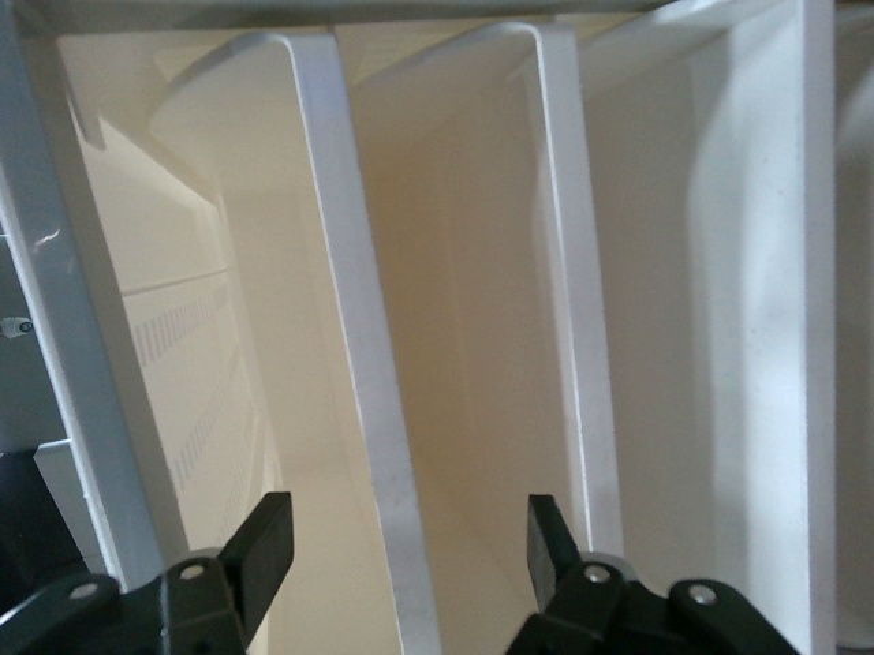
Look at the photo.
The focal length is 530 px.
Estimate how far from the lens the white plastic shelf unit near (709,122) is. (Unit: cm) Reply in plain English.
Looks like 18.2 centimeters.

